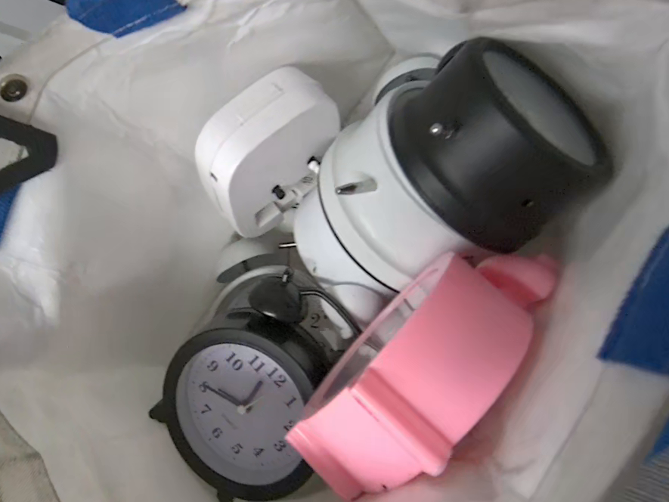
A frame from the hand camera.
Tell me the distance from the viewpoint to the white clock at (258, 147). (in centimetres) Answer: 26
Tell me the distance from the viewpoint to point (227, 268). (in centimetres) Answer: 33
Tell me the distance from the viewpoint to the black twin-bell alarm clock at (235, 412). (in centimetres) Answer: 29
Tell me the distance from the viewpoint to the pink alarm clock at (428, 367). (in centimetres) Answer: 20
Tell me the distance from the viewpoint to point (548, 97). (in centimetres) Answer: 21
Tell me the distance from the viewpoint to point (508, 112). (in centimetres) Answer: 20
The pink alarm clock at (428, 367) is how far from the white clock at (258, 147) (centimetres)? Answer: 13
